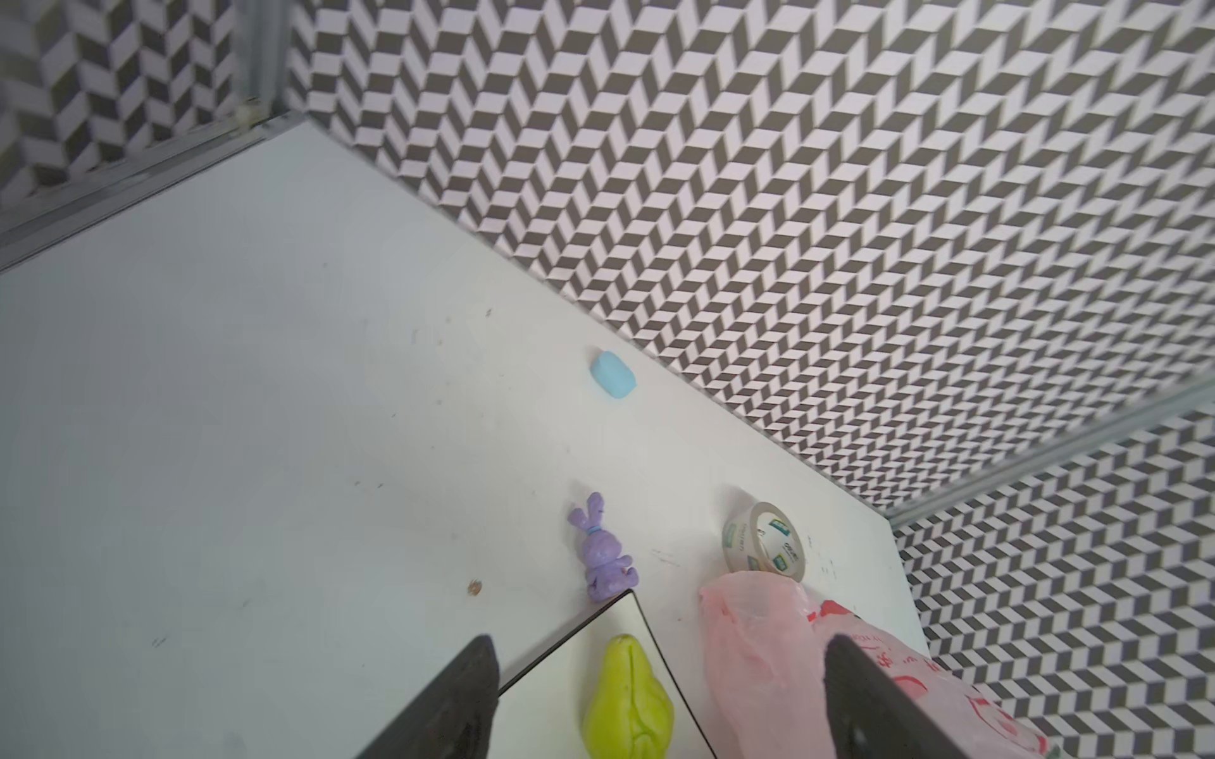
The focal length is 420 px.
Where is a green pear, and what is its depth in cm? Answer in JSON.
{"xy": [630, 715], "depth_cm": 29.3}
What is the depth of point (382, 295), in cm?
40.6
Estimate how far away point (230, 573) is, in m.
0.25
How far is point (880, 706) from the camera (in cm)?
7.1
